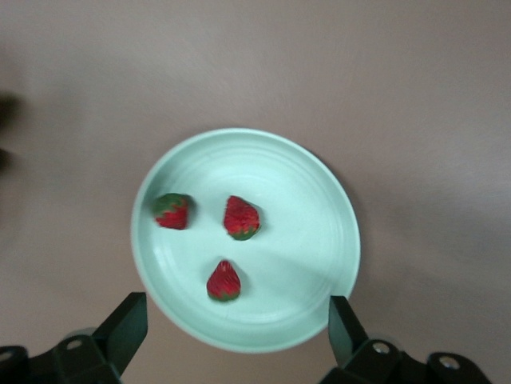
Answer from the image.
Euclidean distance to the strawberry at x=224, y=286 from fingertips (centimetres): 12.3
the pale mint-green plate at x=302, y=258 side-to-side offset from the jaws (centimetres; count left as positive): -4.9
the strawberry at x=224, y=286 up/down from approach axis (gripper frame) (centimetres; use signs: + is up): -3.1
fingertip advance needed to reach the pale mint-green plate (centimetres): 11.0
